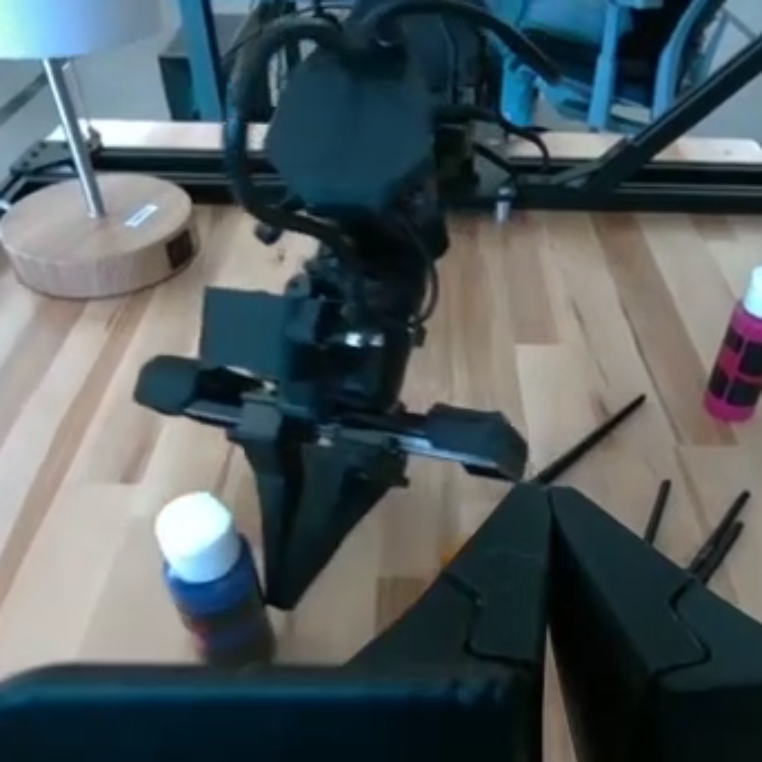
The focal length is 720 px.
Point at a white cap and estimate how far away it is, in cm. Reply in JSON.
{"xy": [196, 534], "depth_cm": 25.8}
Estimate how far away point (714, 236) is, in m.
0.645
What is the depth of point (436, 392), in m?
0.471
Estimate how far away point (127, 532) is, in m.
0.375
